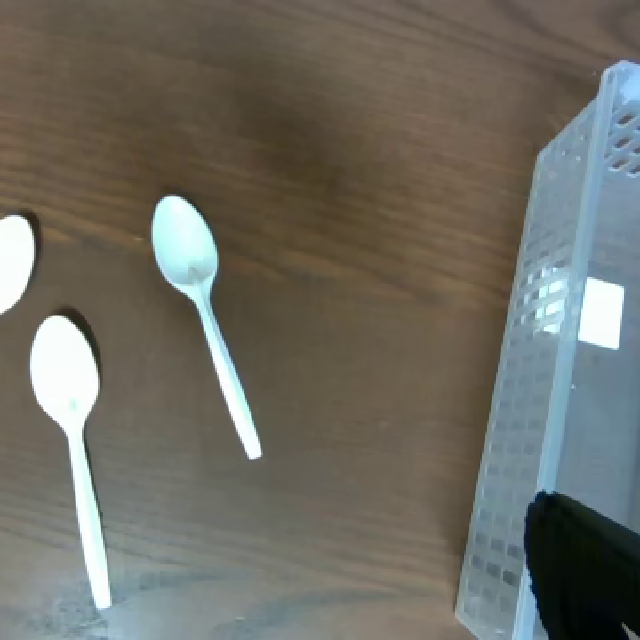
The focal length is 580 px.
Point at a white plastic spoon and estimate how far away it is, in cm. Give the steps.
Position in the image: (180, 232)
Opposite edges: (167, 196), (254, 457)
Apparent span = √((254 − 167)² + (457 − 196)²) = 275 px
Actual span ≈ 17.1 cm
Distance from the camera = focal length × actual span ÷ apparent span = 580 × 17.1 ÷ 275 = 36.1 cm
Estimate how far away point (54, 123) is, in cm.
37.6
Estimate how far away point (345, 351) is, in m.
0.370
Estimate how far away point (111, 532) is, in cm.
33.7
